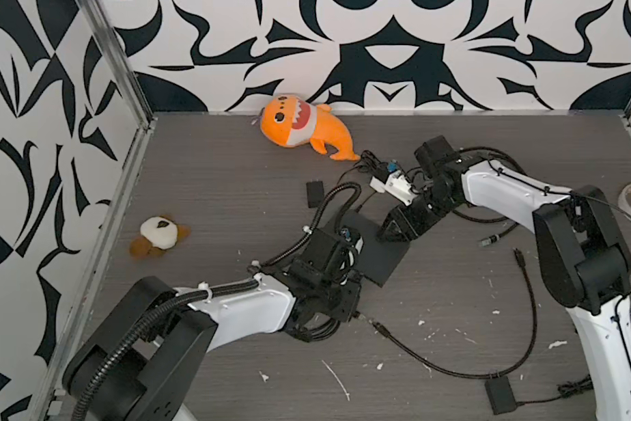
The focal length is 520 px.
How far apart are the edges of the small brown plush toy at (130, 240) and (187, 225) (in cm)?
10.6
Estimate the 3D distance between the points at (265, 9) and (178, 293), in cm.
72.9
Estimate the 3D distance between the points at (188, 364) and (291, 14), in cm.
79.4
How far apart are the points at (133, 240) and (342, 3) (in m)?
0.629
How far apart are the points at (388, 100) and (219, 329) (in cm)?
82.9
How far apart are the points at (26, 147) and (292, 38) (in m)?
0.544
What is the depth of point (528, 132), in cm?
126.4
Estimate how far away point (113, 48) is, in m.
1.111
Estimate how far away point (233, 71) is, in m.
1.189
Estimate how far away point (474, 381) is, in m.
0.847
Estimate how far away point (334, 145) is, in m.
1.156
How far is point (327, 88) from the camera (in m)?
1.242
